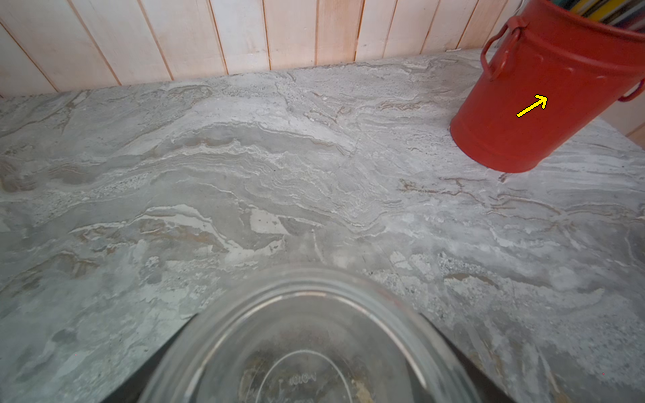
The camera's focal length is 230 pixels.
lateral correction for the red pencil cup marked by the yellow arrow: right
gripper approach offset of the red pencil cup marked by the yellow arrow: 126 millimetres
